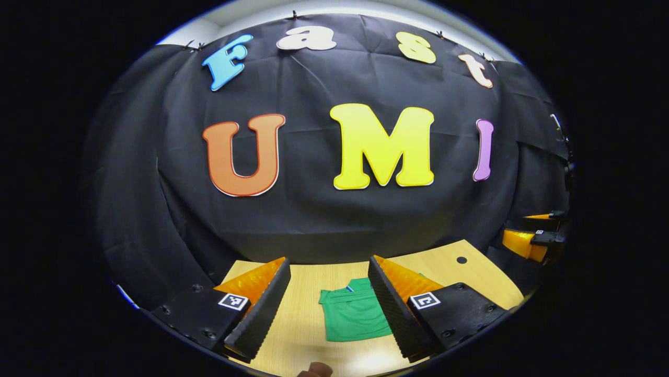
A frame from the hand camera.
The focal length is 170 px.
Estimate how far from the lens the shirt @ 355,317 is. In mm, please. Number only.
354

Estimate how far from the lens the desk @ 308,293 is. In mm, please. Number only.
447

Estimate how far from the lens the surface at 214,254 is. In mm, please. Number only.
506

